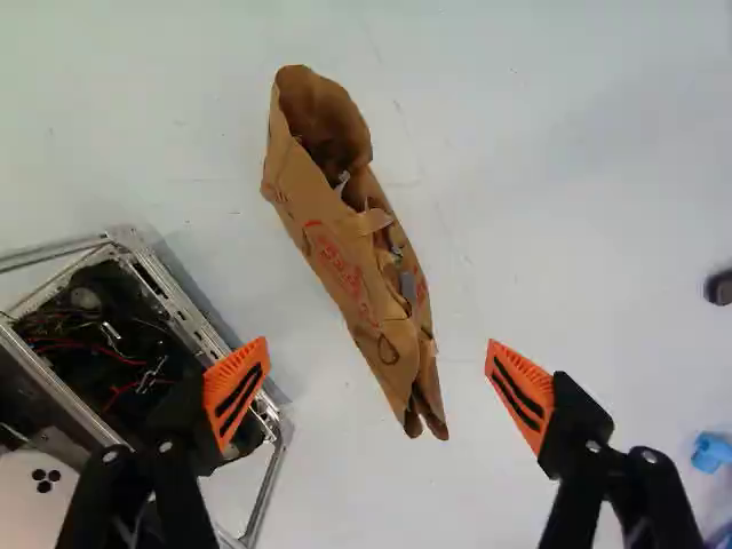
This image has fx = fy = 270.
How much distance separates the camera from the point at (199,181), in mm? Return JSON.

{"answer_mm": 516}

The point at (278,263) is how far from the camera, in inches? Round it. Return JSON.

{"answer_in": 23}

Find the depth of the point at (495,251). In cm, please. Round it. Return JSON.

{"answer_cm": 56}

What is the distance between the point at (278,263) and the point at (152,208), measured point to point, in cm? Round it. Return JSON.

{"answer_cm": 26}

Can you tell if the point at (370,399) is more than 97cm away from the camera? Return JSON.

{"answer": false}

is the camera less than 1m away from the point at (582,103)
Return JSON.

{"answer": true}

